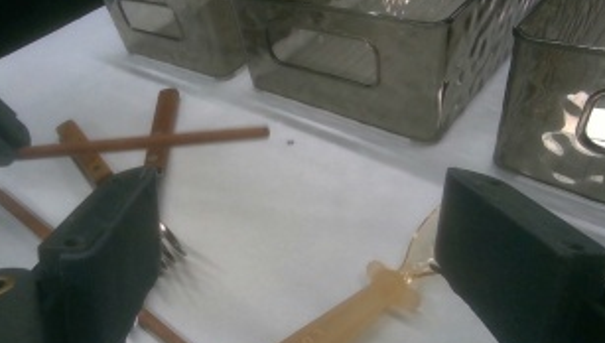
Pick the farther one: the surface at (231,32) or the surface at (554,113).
The surface at (231,32)
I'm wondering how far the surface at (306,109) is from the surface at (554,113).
15.0 cm
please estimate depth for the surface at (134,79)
37.3 cm
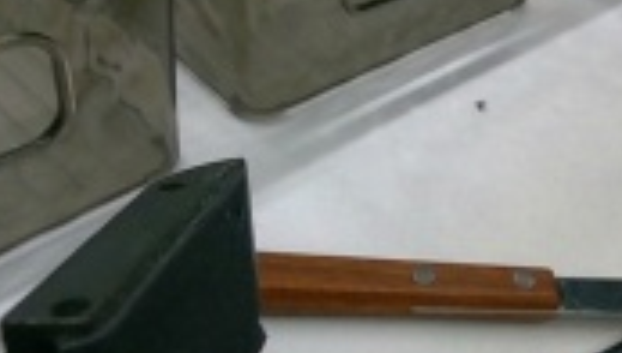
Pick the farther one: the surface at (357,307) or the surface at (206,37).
The surface at (206,37)
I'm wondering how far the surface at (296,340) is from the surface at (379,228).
4.5 cm
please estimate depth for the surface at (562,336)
20.5 cm
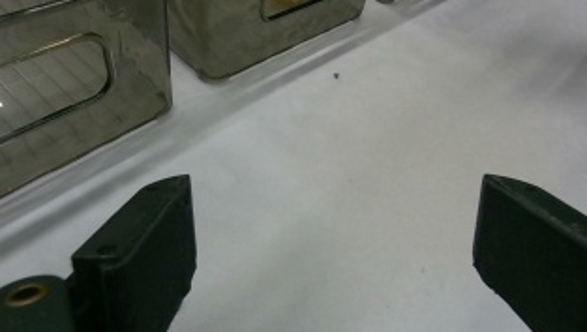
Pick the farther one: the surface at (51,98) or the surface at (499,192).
The surface at (51,98)
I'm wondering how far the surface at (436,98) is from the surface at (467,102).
2.4 cm
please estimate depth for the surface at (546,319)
7.6 cm
